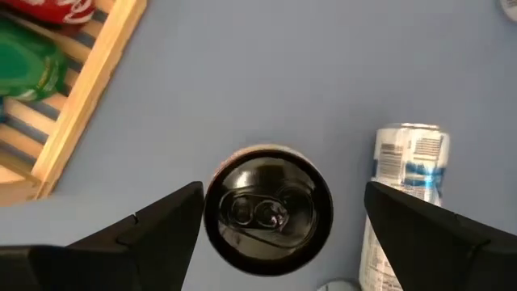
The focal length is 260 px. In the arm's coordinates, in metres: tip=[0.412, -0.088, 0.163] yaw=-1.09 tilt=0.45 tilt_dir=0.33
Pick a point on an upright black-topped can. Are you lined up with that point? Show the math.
Upright black-topped can: at (266, 207)
Spot straight below the gripper: (283, 193)
Offset right in the picture: about -0.007 m
Offset up in the picture: about -0.005 m
Picture right, in the arm's axes = (cos(yaw), sin(yaw)) = (cos(-1.09), sin(-1.09)) = (0.462, -0.887)
Picture up, in the arm's axes = (-sin(yaw), cos(yaw)) = (0.887, 0.462)
Move = offset right * picture right + offset up * picture up = -0.007 * (0.462, -0.887) + (-0.005) * (0.887, 0.462) = (-0.008, 0.004) m
Goal = tip + move = (0.412, -0.088) + (-0.008, 0.004) = (0.404, -0.084) m
Distance to move = sqrt((-0.008)^2 + 0.004^2) = 0.009 m
Lined up (within 0.02 m)? 0.009 < 0.02, so yes
